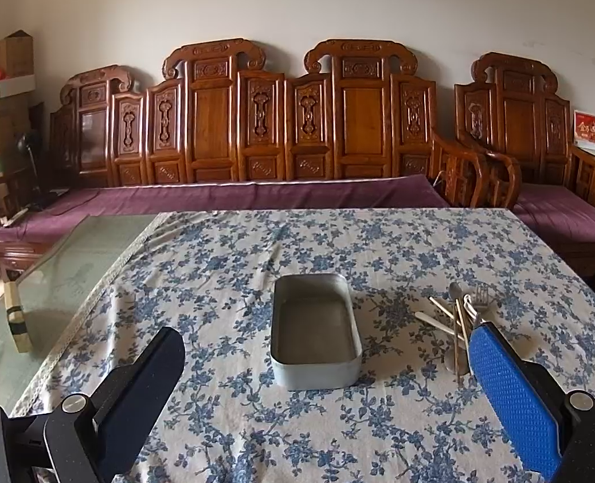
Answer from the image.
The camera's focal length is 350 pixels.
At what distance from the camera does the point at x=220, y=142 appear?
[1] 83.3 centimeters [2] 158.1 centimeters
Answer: 2
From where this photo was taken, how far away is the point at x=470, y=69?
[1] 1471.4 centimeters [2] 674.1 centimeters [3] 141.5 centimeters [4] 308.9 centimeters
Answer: 3
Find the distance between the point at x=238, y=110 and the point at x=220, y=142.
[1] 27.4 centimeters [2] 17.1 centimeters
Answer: 2
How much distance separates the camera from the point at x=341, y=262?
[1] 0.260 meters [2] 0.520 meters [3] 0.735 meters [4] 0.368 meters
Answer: 3
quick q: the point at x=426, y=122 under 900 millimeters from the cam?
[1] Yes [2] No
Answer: 2
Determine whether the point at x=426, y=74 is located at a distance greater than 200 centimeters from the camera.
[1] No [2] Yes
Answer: 1
